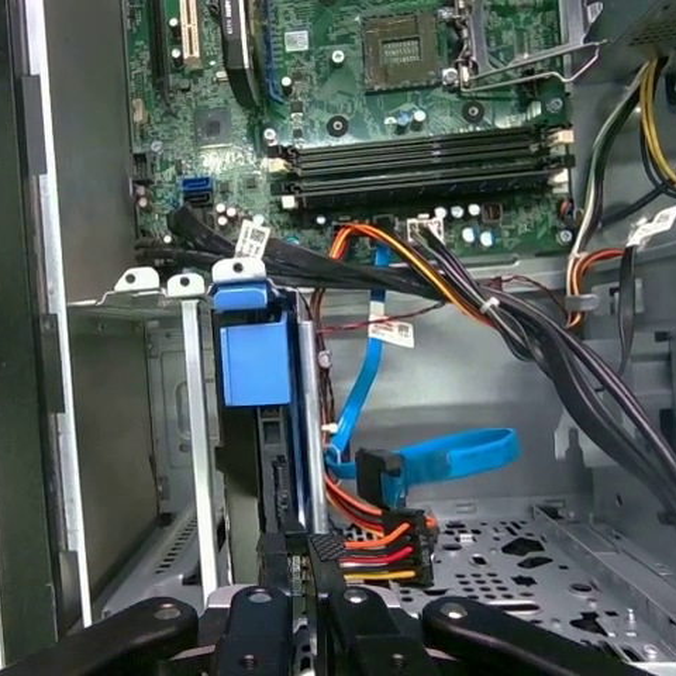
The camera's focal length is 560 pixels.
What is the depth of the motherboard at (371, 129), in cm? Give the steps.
True span ≈ 24.2 cm
Endpoints: (133, 129), (569, 129)
Span in pixels = 569 - 133 = 436 px
Distance from the camera = focal length · true span / span in pixels = 560 · 24.2 / 436 = 31.1 cm
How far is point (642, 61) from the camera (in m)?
0.290
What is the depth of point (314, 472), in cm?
19.2
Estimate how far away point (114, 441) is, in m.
0.270
